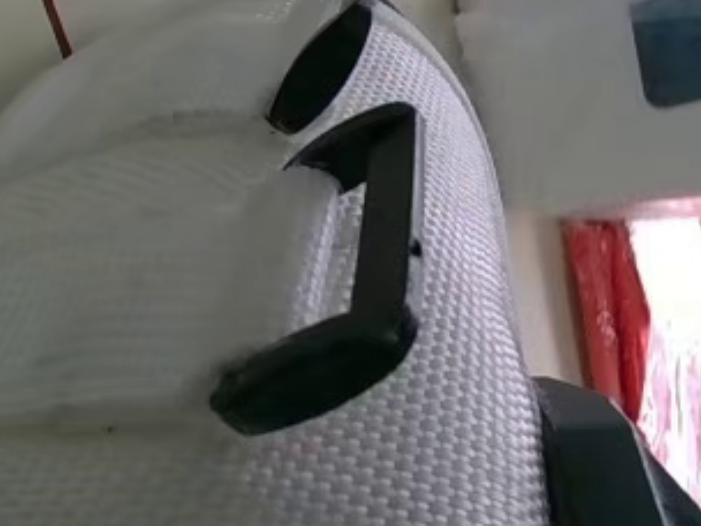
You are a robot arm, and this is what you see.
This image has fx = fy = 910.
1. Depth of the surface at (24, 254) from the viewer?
8.8 cm.
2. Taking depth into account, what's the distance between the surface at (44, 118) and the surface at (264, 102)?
3.3 cm.
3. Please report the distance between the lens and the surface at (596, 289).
34.5 cm.
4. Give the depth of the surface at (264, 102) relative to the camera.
10.4 cm.
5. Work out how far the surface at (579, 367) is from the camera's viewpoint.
35.2 cm.
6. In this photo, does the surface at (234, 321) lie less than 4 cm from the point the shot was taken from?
No.
